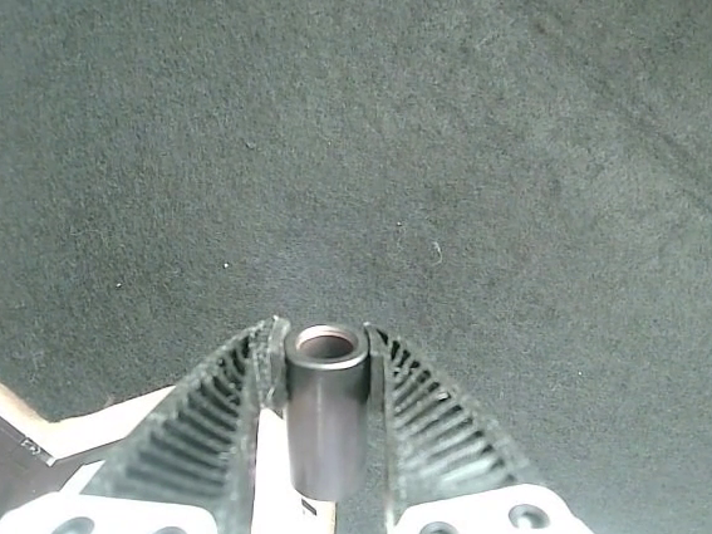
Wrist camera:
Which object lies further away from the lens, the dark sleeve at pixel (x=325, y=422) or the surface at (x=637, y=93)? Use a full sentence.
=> Of the dark sleeve at pixel (x=325, y=422) and the surface at (x=637, y=93), the more distant from the viewpoint is the surface at (x=637, y=93).
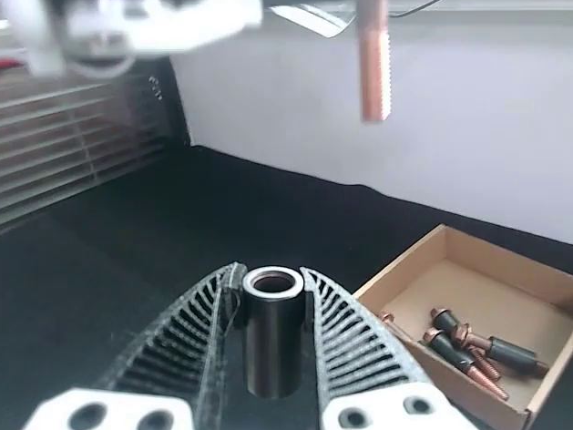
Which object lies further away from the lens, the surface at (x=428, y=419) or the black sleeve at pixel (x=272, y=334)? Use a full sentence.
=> Of the surface at (x=428, y=419) and the black sleeve at pixel (x=272, y=334), the more distant from the viewpoint is the black sleeve at pixel (x=272, y=334).
